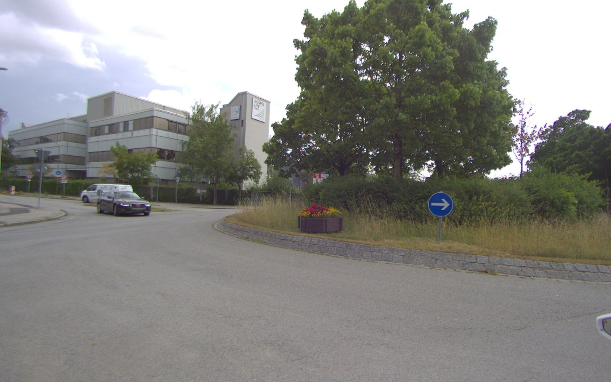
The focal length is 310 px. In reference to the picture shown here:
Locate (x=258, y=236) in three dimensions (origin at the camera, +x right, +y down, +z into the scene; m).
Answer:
(-1.41, 1.17, 8.93)

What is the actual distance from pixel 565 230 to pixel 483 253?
411 cm

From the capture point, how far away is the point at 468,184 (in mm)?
10339

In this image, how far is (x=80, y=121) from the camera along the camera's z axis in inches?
2580

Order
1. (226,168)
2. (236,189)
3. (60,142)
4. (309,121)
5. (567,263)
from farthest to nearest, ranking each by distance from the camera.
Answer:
(60,142) > (236,189) > (226,168) > (309,121) > (567,263)

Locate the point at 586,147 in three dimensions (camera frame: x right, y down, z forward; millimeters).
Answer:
(24818, -3946, 27920)

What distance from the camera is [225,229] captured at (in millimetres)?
10311

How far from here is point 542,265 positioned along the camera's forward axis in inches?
237

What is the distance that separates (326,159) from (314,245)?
468 inches

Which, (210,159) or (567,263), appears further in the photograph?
(210,159)

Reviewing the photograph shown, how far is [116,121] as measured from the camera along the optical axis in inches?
2009

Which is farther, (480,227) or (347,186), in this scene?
(347,186)

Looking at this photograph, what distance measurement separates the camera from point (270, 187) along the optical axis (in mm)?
35862

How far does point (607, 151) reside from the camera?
26788 millimetres

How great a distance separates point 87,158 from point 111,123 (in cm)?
981

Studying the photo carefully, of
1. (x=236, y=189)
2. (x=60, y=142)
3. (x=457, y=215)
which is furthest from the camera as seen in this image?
(x=60, y=142)

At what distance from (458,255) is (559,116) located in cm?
4678

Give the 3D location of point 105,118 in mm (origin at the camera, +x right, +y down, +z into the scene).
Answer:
(-34130, -12061, 52958)

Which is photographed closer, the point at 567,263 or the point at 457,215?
the point at 567,263

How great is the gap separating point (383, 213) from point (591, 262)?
5722 mm

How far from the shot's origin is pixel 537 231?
7.87 m

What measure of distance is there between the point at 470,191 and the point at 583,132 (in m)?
29.5

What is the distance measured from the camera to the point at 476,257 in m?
6.24
